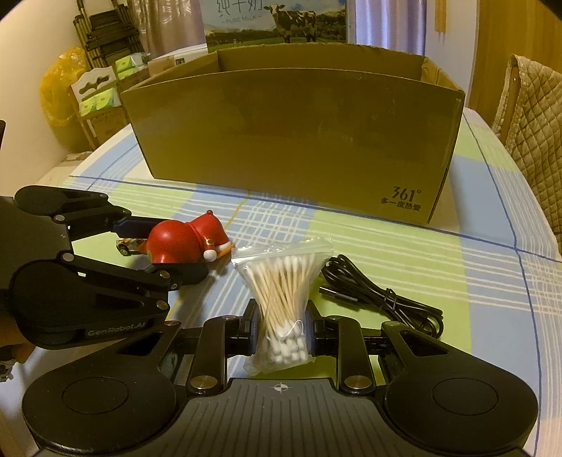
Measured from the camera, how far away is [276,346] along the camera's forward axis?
0.386 feet

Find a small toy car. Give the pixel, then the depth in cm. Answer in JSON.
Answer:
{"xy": [128, 244], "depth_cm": 22.1}

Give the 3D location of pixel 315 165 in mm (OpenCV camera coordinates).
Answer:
(30, -67, 219)

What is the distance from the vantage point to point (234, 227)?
9.64 inches

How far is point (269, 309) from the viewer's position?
0.430 feet

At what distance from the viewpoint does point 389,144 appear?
0.584ft

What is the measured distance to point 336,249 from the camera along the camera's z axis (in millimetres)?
215

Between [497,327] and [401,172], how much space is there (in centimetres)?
14.9

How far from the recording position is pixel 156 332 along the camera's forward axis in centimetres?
8.0

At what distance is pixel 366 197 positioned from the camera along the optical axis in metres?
0.22

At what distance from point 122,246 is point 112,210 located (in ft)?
0.22

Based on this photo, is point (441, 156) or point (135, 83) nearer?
point (441, 156)

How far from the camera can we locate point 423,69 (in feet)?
0.81

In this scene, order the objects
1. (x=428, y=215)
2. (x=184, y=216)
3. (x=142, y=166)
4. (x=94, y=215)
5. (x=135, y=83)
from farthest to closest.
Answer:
(x=135, y=83)
(x=142, y=166)
(x=184, y=216)
(x=428, y=215)
(x=94, y=215)

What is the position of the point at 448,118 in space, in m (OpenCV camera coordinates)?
(0.118, -0.088, 0.142)

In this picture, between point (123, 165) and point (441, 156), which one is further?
point (123, 165)

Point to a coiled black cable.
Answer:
(379, 297)

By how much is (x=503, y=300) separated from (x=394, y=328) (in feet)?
0.54

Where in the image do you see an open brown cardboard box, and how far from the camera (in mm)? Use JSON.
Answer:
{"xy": [299, 137], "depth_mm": 204}

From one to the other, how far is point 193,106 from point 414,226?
23.4 cm
